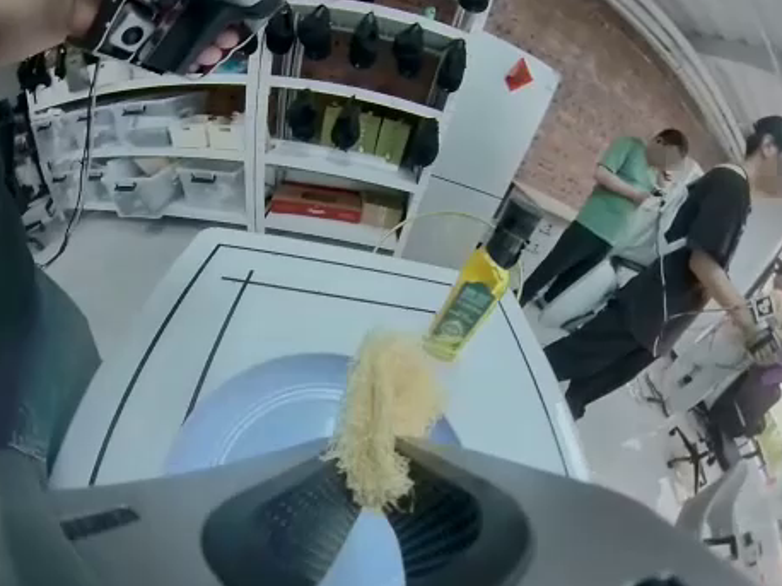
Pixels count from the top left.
The physical width of the yellow bottle comes out to 4.8 cm.
The camera is separated from the pale blue plate by 23.1 cm.
Seen from the camera, the yellow bottle lies at a depth of 23.5 cm.
